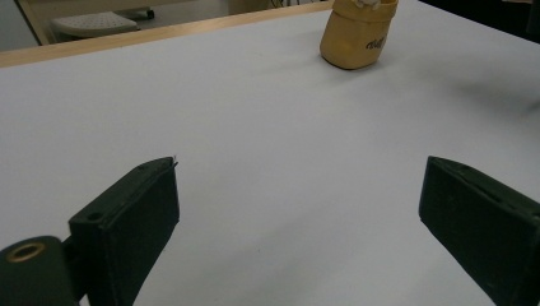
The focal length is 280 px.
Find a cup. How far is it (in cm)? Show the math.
Location: (355, 38)
Edge pixels: (327, 20), (385, 39)
Size in the image = sqrt((385 - 327)^2 + (39 - 20)^2) = 61 px
Actual size: about 7.5 cm
Distance = focal length * actual size / size in the image = 280 * 7.5 / 61 = 34.4 cm
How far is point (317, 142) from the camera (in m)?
0.25
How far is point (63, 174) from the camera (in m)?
0.21
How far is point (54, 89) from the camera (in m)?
0.28
